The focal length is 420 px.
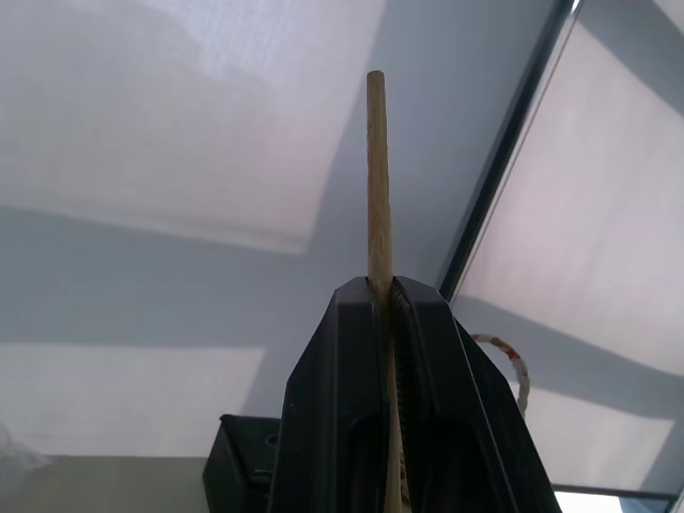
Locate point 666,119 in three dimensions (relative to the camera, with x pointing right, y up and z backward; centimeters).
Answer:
(59.4, 25.5, -76.8)

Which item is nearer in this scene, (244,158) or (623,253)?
(244,158)

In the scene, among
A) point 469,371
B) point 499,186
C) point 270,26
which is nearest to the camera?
point 469,371

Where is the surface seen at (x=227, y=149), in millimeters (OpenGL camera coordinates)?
(-160, 148, -574)

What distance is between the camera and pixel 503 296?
78.7 cm

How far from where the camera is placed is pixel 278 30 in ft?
1.755

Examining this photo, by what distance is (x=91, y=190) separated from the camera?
0.526m

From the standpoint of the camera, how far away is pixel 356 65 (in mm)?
579

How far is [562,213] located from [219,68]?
63.0 cm

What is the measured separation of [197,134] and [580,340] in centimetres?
83.1

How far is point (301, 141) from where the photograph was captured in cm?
60.2

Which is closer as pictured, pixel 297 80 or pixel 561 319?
pixel 297 80

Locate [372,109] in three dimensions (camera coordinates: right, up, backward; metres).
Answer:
(0.007, 0.038, -0.109)

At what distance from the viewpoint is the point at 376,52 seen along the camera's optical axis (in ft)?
1.912

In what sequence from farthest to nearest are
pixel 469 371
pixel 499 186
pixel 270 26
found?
pixel 499 186 > pixel 270 26 > pixel 469 371

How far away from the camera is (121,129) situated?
20.29 inches

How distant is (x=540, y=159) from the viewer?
721mm

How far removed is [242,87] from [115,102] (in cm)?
15.4

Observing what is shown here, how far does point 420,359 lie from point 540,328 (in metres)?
0.863

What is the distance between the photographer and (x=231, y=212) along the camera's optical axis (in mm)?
606

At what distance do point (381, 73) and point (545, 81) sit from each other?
0.686 metres

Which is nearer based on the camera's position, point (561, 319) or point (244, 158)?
point (244, 158)

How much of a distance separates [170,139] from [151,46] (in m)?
0.110
